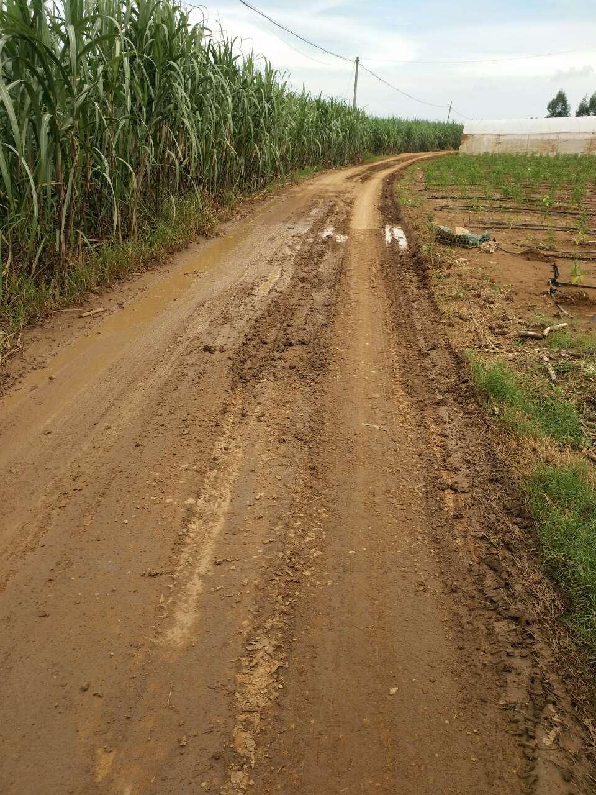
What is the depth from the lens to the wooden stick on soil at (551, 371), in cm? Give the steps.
Edges: (544, 355), (556, 383)
True size across the line of sight ≈ 22.4 cm
Size in pixels = √((556 − 544)² + (383 − 355)²) = 30 px
Focal length ≈ 530 px
Depth = focal length × true size ÷ size in pixels = 530 × 22.4 ÷ 30 = 395.7 cm
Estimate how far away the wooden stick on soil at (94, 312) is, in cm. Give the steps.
Edges: (80, 316), (105, 309)
True size across the line of sight ≈ 22.6 cm
Size in pixels = √((105 − 80)² + (316 − 309)²) = 26 px
Depth = focal length × true size ÷ size in pixels = 530 × 22.6 ÷ 26 = 460.7 cm
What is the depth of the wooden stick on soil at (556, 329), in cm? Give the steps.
Edges: (542, 335), (567, 322)
True size across the line of sight ≈ 23.7 cm
Size in pixels = √((567 − 542)² + (335 − 322)²) = 28 px
Depth = focal length × true size ÷ size in pixels = 530 × 23.7 ÷ 28 = 448.6 cm
